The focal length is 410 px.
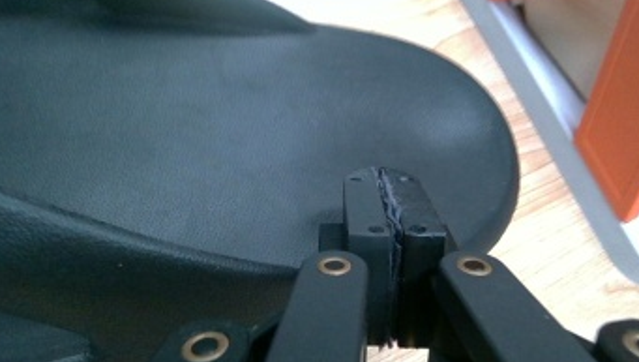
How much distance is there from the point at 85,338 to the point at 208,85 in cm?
7.4

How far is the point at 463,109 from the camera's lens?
13.2 centimetres

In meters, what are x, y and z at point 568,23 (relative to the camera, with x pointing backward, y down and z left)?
(-0.162, -0.064, -0.101)

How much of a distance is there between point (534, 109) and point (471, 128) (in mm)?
60

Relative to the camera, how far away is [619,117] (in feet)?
0.456

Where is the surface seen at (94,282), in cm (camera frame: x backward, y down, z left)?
(-7.6, 1.9, 4.1)

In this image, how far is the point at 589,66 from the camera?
162 millimetres

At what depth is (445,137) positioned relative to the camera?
0.129 meters

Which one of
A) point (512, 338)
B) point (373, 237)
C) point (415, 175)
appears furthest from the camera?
point (415, 175)

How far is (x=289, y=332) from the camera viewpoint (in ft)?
0.183

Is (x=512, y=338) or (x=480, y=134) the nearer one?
(x=512, y=338)

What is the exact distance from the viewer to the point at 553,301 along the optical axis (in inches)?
5.66

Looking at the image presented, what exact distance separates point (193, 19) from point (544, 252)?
0.483ft

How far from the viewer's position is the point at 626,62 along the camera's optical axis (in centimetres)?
13.3

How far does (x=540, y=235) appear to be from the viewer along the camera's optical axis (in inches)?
6.02

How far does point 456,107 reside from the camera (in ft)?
0.432

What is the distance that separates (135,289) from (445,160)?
9.3cm

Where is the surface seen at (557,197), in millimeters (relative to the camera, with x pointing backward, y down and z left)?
(-161, 7, -97)

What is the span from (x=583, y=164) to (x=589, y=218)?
2.3 cm

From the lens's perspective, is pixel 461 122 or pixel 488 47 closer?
pixel 461 122

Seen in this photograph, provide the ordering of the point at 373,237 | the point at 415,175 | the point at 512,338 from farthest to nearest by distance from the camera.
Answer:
the point at 415,175 > the point at 373,237 > the point at 512,338

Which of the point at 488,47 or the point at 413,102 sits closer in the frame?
the point at 413,102

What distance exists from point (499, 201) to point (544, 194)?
51 mm
